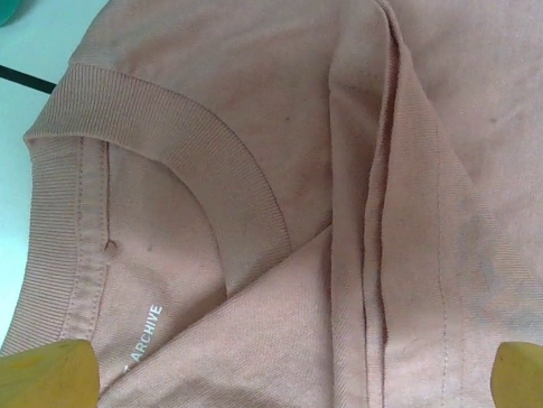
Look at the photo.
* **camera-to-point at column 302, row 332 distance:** 14.6 centimeters
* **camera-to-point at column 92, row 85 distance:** 15.1 centimeters
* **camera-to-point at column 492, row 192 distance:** 14.4 centimeters
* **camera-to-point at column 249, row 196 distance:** 14.8 centimeters
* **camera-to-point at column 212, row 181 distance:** 14.9 centimeters
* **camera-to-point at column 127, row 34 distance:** 15.1 centimeters
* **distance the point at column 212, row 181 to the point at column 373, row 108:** 5.8 centimeters
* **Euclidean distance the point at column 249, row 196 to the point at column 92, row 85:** 6.5 centimeters
